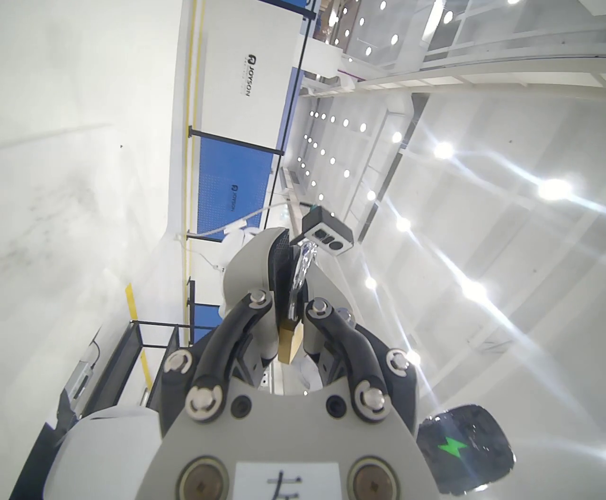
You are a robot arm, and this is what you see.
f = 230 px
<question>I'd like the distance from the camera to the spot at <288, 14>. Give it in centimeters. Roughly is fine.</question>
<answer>I'd say 209cm.</answer>
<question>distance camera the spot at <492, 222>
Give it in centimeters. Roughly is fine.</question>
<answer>Roughly 574cm.</answer>
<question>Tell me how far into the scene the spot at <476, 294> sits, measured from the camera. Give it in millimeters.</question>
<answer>Its depth is about 5889mm.</answer>
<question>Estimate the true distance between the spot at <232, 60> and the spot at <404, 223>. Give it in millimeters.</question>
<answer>My estimate is 7341mm.</answer>
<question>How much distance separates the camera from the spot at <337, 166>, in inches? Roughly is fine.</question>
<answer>That's 406in.</answer>
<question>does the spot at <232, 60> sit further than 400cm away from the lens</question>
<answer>nope</answer>
